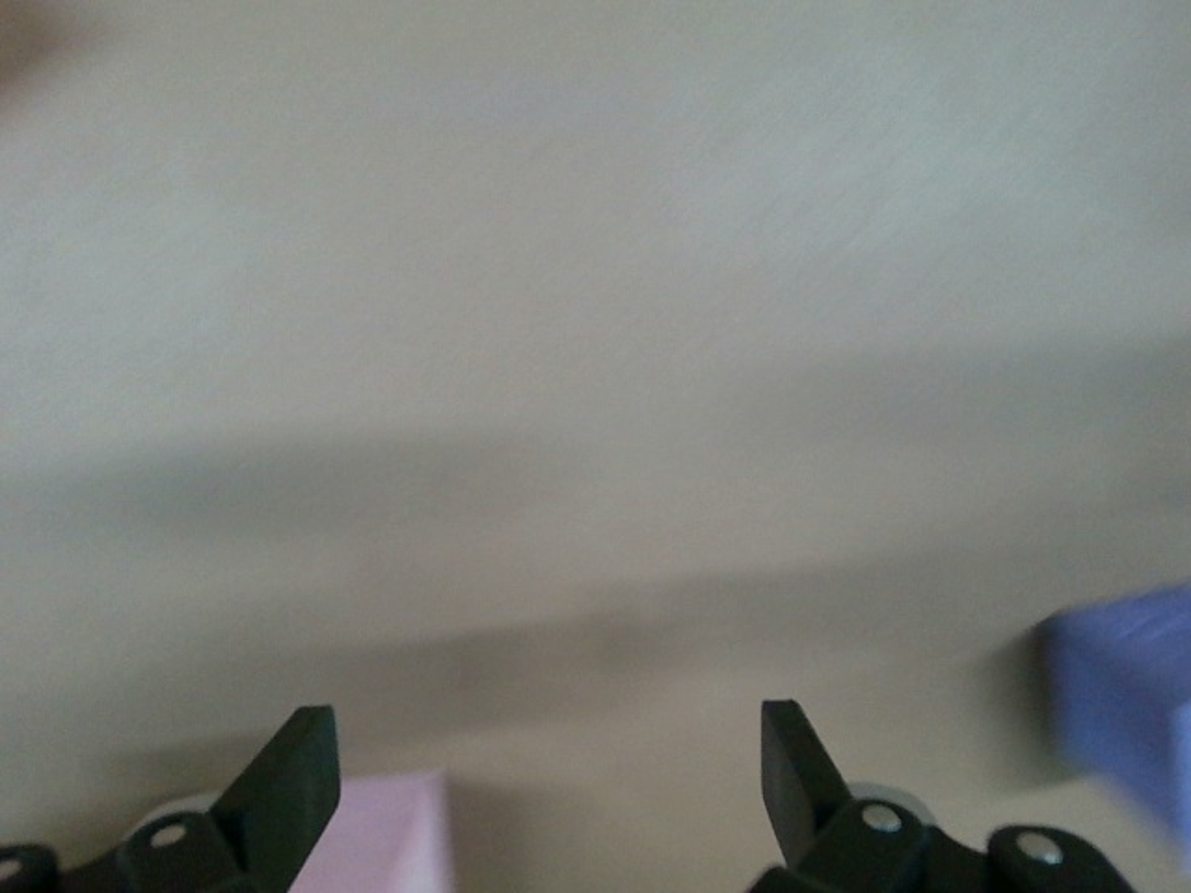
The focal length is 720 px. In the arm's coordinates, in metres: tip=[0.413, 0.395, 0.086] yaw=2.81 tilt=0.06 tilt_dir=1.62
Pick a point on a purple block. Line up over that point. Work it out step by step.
Purple block: pixel (1119, 655)
Spot straight below the gripper: (560, 578)
Gap right in the picture ≈ 0.180 m
Gap up in the picture ≈ -0.020 m
Picture right, in the arm's axes = (cos(yaw), sin(yaw)) = (cos(2.81), sin(2.81)) = (-0.946, 0.326)
Picture up, in the arm's axes = (-sin(yaw), cos(yaw)) = (-0.326, -0.946)
Move = gap right × picture right + gap up × picture up = 0.180 × (-0.946, 0.326) + (-0.020) × (-0.326, -0.946) = (-0.164, 0.078) m
Target = tip + move = (0.413, 0.395) + (-0.164, 0.078) = (0.249, 0.473) m
Distance to move = √((-0.164)² + 0.078²) = 0.182 m
Lined up to begin with (within 0.02 m)? 0.182 ≥ 0.02, so no
